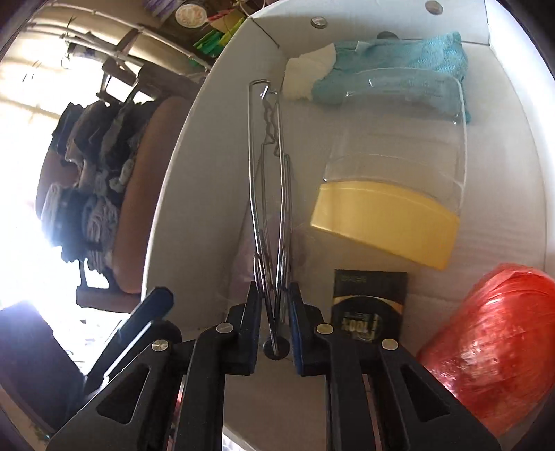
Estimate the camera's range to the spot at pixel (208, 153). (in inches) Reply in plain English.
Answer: Roughly 7.3 inches from the viewpoint.
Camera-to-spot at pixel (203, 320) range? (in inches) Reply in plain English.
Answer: Looks like 7.9 inches.
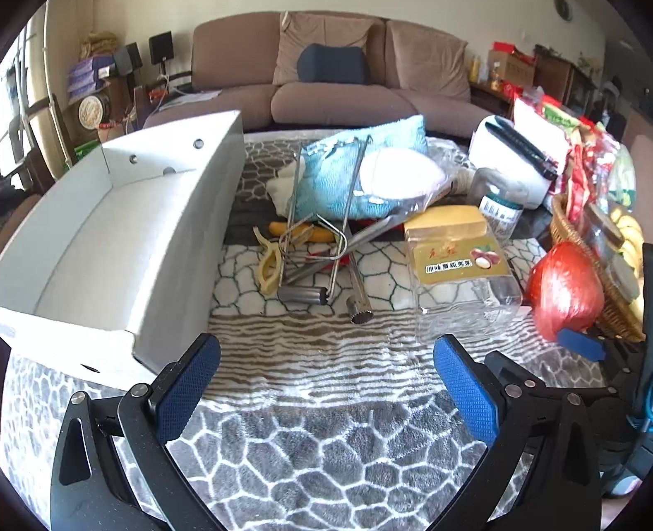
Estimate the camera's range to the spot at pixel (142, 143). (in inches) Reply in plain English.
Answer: Roughly 13.6 inches from the viewpoint.
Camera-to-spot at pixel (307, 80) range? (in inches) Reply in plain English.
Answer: Looks like 42.1 inches.
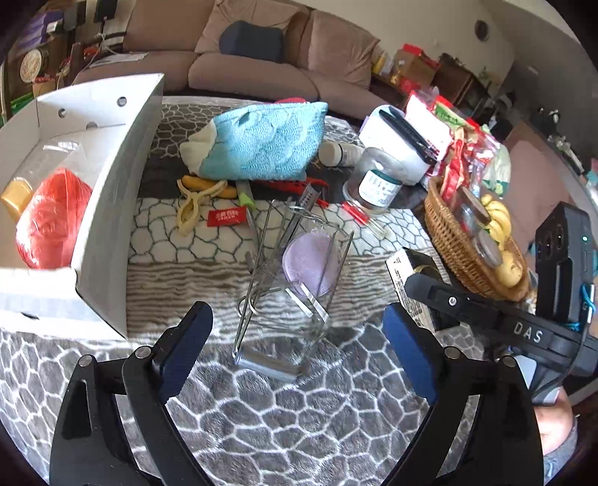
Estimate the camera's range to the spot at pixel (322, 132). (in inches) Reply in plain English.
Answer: Roughly 11.7 inches from the viewpoint.
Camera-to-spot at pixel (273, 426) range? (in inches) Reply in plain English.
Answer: Looks like 5.8 inches.
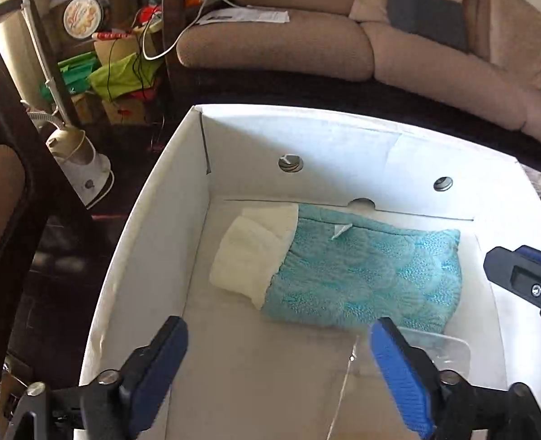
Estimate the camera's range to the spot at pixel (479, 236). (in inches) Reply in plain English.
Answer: Roughly 10.0 inches from the viewpoint.
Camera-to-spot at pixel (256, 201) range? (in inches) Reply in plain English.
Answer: Looks like 10.9 inches.
